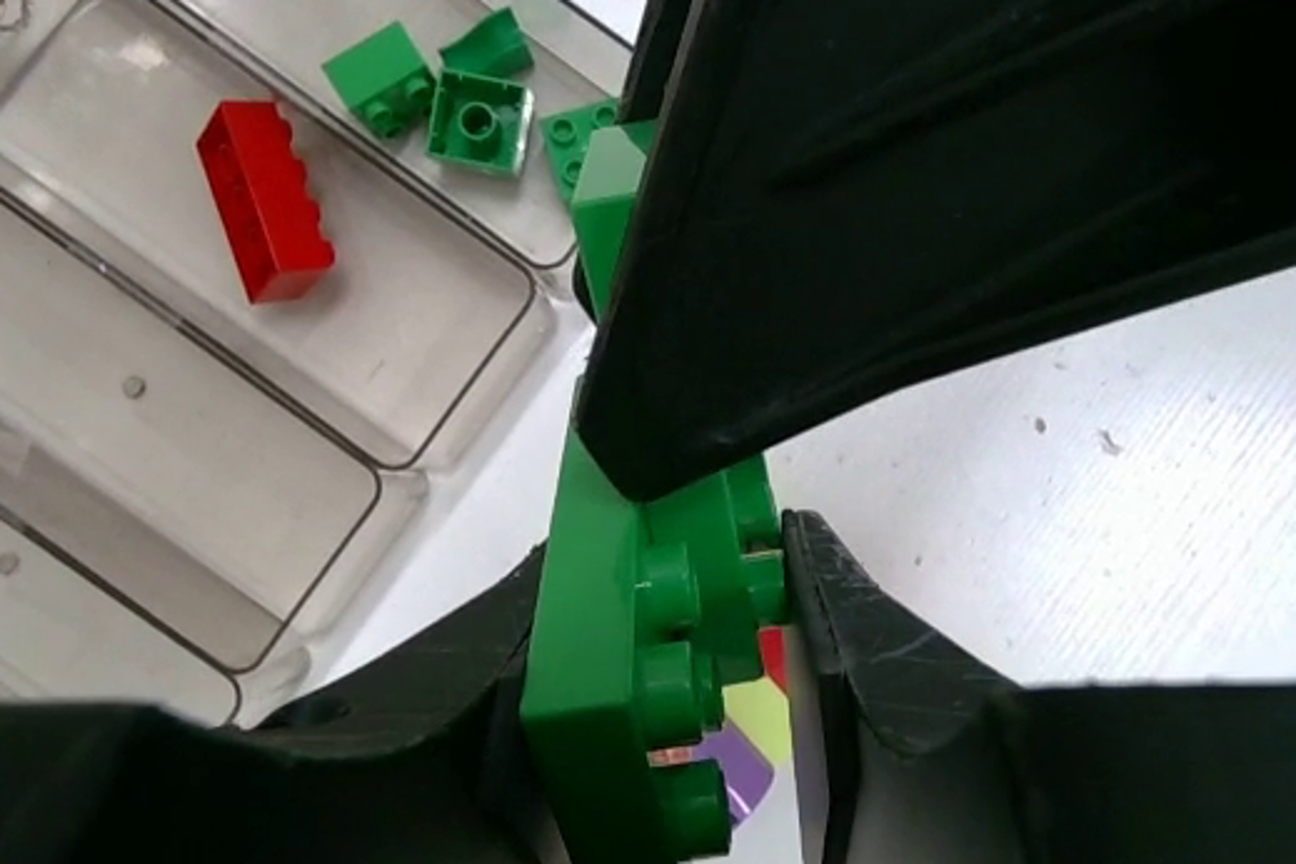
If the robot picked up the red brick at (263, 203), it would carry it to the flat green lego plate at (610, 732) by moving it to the right in the frame.
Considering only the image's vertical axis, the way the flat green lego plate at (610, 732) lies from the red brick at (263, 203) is down.
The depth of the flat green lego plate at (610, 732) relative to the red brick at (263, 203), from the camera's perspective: closer.
